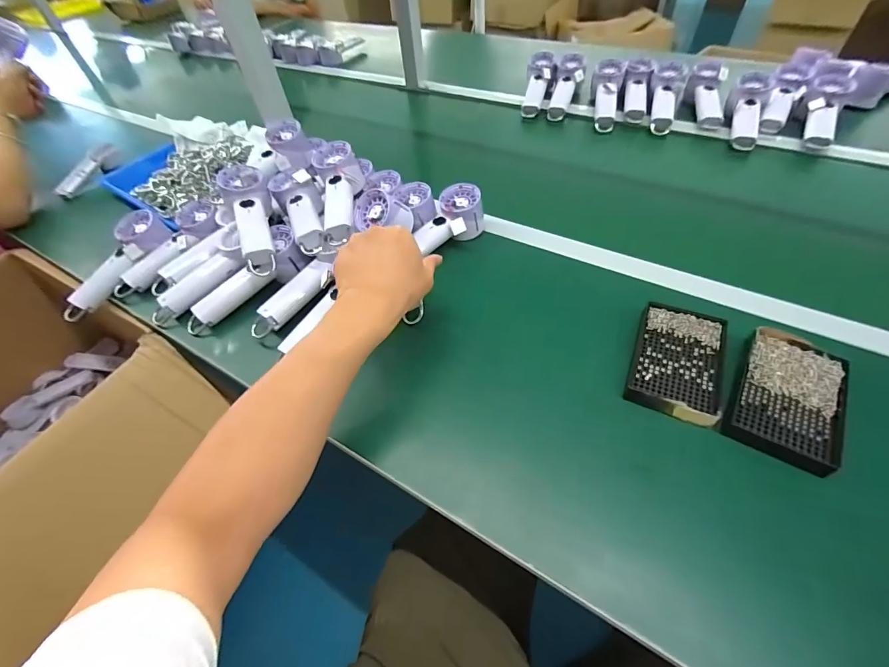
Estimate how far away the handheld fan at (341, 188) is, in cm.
59.6
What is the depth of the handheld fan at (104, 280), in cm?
61.2
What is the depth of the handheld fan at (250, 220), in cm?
57.8
